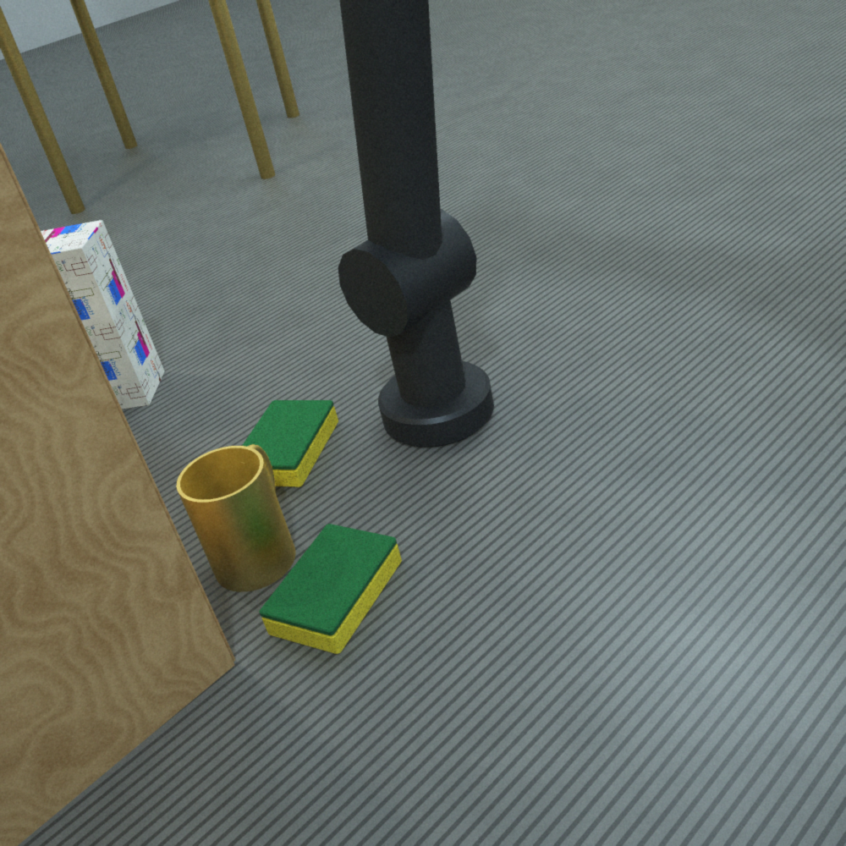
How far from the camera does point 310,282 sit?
1.29m

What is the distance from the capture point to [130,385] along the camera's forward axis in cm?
107.4

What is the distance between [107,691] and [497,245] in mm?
834

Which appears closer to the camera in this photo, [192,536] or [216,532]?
[216,532]

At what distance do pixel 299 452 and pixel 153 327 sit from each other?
47.1 centimetres

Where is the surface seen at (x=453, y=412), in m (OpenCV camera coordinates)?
(0.030, -0.010, 0.896)

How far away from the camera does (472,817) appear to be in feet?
1.91

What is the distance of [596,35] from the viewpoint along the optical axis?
210.5 centimetres

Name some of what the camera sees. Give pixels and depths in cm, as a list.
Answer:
- sponge [332,588]: 73.6 cm

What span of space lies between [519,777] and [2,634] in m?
0.34

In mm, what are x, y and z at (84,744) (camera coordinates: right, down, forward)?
(-239, 227, 643)

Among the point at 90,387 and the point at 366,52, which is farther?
the point at 366,52

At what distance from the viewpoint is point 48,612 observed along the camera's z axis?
23.31 inches

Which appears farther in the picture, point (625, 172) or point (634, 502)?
point (625, 172)

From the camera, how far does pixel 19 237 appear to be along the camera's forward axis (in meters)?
0.51

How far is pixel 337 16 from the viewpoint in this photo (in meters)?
2.88

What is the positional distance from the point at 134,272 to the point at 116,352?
1.436ft

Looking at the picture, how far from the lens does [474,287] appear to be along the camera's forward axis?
1184 mm
